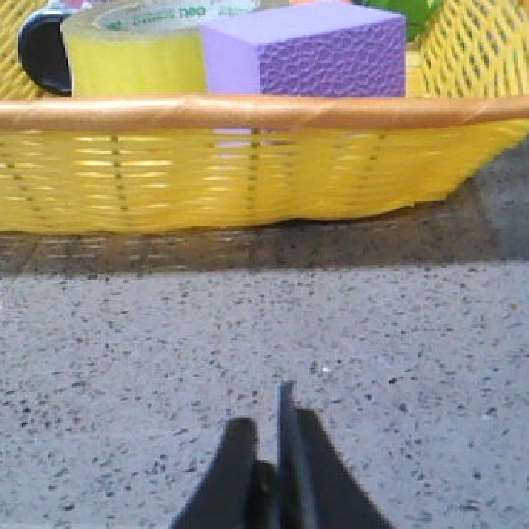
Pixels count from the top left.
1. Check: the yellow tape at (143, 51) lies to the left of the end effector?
yes
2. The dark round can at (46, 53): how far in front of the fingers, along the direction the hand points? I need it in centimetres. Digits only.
32.7
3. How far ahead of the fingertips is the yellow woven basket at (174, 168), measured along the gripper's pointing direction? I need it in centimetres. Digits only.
16.0
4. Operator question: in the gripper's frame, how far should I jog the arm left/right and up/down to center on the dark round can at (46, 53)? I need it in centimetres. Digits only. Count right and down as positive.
(-12.0, -3.4)
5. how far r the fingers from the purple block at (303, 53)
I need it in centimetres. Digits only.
18.2
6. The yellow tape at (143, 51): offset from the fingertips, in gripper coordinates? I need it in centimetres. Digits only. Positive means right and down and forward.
(-5.4, -4.3, 23.5)
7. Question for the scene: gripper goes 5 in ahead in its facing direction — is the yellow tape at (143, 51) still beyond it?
yes
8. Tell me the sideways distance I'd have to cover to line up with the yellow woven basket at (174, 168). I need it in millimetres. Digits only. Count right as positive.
-34
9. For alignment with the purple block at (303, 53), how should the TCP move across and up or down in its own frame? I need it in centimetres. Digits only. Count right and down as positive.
(1.1, -4.7)
